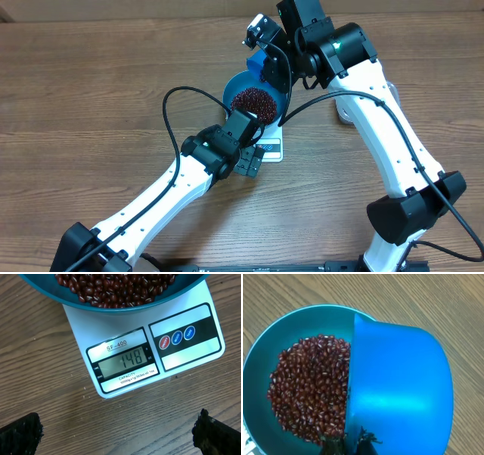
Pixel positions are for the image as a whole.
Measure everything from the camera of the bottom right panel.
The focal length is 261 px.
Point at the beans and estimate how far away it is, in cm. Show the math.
Pixel: (310, 387)
Edges: (302, 439), (313, 336)
Apparent span = √((313 - 302)² + (439 - 336)²) = 104 px
Actual span ≈ 11.8 cm
Distance = focal length · actual span / apparent span = 261 · 11.8 / 104 = 29.6 cm
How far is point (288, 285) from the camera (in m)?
0.37
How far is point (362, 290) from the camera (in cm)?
37.9
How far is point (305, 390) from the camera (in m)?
0.30
